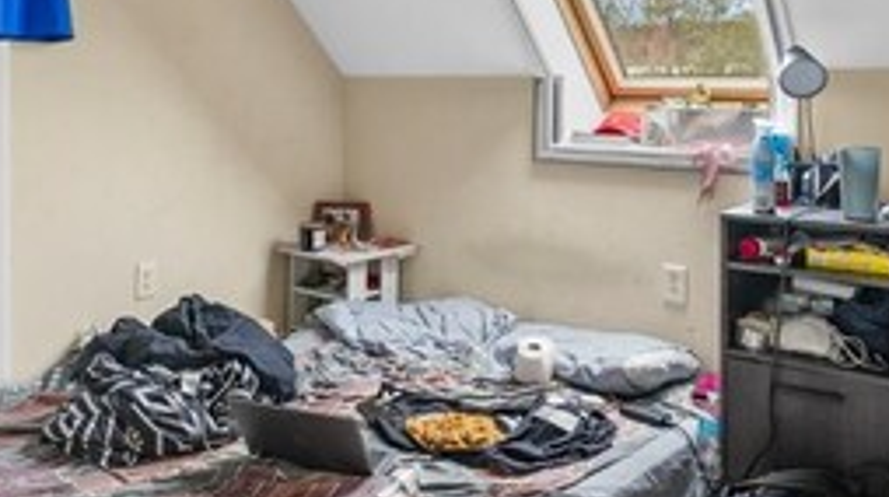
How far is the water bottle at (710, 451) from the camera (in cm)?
246.5
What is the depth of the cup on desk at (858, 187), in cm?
234.1
